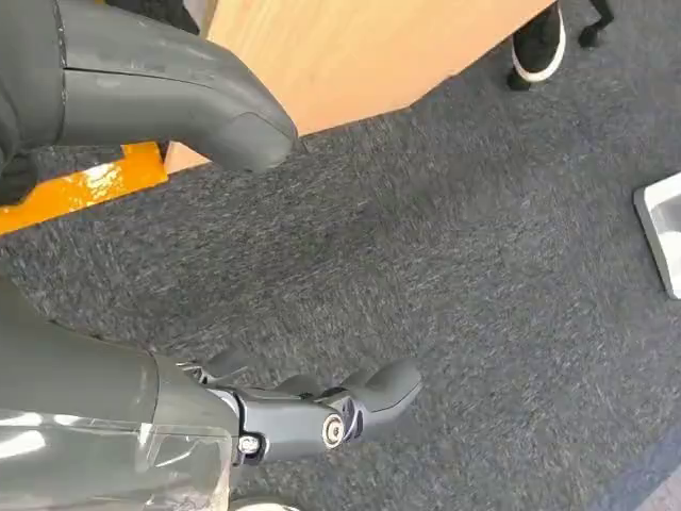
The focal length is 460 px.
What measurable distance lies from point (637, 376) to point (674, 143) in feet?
2.355

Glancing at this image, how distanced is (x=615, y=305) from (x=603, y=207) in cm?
26.1

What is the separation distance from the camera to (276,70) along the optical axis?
1.897ft

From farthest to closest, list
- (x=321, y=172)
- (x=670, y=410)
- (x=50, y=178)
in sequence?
(x=670, y=410), (x=321, y=172), (x=50, y=178)

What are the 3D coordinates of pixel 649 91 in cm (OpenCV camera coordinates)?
(91.4, -48.9, 144.7)

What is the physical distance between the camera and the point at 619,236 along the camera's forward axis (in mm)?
1302

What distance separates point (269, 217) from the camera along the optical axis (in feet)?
2.956

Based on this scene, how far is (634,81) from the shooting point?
1.424 m

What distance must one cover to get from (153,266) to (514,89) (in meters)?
0.975

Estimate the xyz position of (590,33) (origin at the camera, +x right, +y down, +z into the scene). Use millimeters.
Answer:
(681, -610, 1325)

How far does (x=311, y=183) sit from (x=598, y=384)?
0.881 m

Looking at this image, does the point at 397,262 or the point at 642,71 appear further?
the point at 642,71

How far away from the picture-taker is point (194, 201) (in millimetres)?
844

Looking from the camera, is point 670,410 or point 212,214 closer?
point 212,214

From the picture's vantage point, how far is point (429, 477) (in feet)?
3.183

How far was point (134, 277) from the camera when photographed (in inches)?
30.81

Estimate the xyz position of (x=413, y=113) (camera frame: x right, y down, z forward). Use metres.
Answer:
(0.163, -0.323, 1.066)

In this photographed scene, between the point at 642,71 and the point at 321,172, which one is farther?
the point at 642,71

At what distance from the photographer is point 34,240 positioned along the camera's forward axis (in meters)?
0.721

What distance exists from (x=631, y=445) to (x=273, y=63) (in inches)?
49.87

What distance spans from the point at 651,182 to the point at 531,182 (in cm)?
46.2

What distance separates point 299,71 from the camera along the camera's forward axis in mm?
613

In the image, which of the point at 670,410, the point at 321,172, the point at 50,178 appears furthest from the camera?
the point at 670,410
